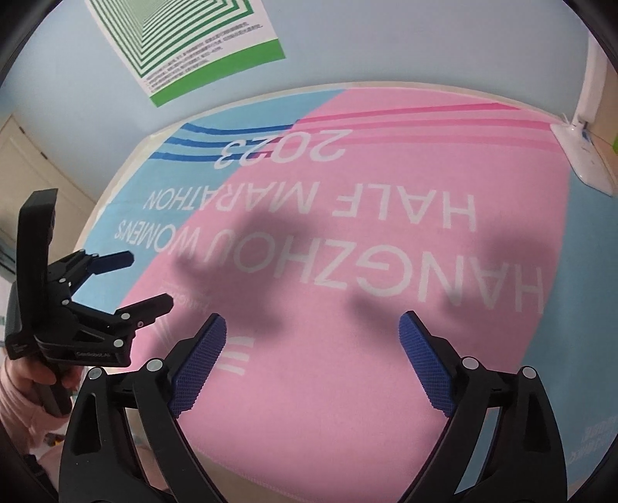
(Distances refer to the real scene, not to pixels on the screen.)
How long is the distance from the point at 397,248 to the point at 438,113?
0.245m

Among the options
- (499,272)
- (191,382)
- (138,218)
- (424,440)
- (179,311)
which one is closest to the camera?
(191,382)

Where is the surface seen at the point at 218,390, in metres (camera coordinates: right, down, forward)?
(-0.090, 0.132, 0.186)

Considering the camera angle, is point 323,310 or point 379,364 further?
point 323,310

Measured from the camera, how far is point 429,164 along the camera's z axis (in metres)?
0.236

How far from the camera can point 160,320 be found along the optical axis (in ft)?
0.796

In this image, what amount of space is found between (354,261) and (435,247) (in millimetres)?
75

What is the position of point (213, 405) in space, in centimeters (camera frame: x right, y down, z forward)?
(-9.5, 14.7, 17.9)

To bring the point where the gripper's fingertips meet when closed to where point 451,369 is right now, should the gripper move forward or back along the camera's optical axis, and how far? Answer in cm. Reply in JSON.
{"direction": "back", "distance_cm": 6.7}

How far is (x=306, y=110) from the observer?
359mm

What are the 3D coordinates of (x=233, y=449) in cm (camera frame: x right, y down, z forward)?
(-7.3, 18.2, 15.4)

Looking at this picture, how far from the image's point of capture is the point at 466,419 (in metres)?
0.040

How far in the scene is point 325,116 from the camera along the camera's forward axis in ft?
1.092

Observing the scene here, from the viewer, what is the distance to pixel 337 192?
252 millimetres

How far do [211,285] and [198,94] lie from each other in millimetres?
567

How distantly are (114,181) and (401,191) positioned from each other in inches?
33.36

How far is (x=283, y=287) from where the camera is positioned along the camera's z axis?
218 millimetres

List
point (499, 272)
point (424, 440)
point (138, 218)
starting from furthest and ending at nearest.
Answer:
point (138, 218) → point (499, 272) → point (424, 440)

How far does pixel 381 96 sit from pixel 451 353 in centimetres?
39.9

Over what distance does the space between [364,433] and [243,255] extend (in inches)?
8.22

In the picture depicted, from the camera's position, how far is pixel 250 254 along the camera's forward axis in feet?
0.811

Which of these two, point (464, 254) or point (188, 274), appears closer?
point (464, 254)

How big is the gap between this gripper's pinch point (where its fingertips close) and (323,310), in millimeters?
70

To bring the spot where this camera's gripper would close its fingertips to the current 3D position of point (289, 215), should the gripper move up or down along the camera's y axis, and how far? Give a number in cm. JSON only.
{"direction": "up", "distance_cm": 7.7}

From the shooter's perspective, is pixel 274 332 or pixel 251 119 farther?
pixel 251 119

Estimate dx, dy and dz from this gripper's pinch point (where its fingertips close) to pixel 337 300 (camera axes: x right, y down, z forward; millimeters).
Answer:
(20, 4, 69)

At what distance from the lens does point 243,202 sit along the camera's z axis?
28.8 centimetres
